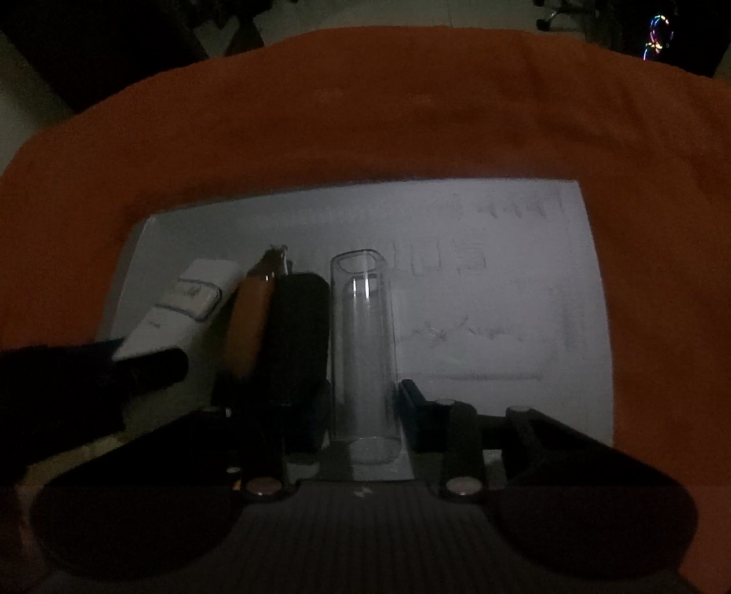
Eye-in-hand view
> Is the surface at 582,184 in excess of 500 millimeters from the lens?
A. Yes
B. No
B. No
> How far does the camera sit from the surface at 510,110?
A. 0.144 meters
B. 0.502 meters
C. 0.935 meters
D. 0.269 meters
D. 0.269 meters
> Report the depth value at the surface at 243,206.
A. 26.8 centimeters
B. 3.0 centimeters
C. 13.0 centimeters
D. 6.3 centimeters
A. 26.8 centimeters
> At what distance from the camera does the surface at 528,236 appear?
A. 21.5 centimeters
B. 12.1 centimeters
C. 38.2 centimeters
A. 21.5 centimeters
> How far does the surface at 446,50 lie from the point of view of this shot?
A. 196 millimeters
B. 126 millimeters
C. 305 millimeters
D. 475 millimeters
C. 305 millimeters
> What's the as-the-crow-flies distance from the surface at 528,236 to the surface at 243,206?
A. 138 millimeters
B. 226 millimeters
B. 226 millimeters
